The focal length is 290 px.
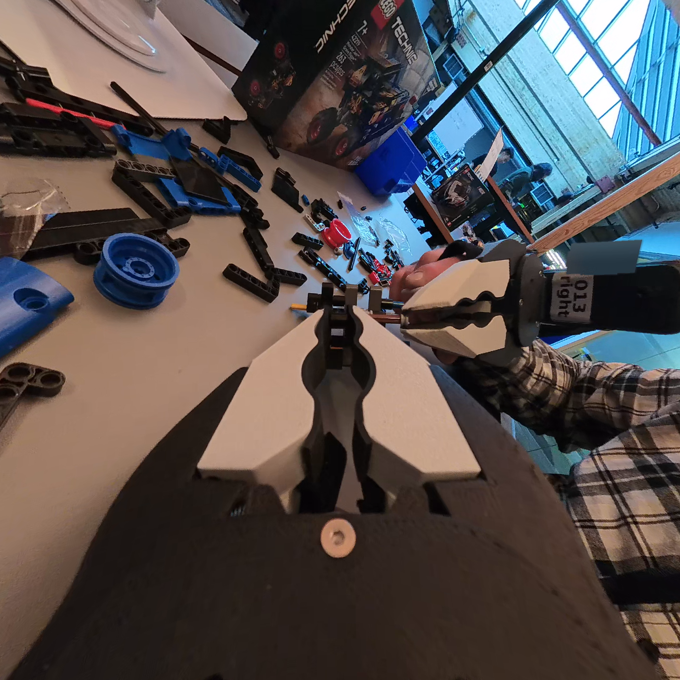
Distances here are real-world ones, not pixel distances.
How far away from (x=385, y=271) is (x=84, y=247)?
0.333m

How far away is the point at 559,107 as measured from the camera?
4958 mm

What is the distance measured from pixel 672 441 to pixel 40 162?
0.483m

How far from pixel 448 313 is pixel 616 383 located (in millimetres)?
275

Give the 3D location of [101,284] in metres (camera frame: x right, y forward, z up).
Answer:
(-0.108, 0.130, 0.025)

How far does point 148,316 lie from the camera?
143 mm

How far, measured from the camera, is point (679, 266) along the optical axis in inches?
6.43

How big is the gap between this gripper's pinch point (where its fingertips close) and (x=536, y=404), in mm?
318

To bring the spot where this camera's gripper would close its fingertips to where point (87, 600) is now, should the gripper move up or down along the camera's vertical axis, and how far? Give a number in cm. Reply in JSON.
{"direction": "down", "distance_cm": 5.7}

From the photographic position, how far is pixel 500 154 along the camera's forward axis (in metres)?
4.711

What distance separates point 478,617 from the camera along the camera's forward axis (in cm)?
4.1

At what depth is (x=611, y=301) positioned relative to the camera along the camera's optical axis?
19.5 cm

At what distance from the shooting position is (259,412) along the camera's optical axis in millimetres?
78

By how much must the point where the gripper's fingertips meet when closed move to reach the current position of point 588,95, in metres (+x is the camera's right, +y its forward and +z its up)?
(4.181, 4.657, 4.112)

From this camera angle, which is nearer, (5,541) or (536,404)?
(5,541)

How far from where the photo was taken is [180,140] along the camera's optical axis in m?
0.203

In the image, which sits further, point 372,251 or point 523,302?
point 372,251

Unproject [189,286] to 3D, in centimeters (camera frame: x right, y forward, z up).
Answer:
(-8.9, 16.9, 3.2)

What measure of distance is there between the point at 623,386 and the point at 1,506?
466 millimetres

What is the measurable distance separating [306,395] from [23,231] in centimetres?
12.8

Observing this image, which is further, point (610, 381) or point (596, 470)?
point (610, 381)

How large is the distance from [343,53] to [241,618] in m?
0.411

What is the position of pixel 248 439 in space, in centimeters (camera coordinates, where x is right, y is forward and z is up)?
(-2.3, 7.1, -2.5)

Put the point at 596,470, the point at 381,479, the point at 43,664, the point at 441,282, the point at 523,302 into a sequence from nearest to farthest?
1. the point at 43,664
2. the point at 381,479
3. the point at 441,282
4. the point at 523,302
5. the point at 596,470

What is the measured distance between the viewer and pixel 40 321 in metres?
0.107

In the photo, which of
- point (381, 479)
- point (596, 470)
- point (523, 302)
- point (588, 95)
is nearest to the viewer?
point (381, 479)

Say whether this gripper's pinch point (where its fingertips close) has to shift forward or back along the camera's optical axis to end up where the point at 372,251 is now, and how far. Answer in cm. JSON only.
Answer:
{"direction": "forward", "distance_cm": 27.0}
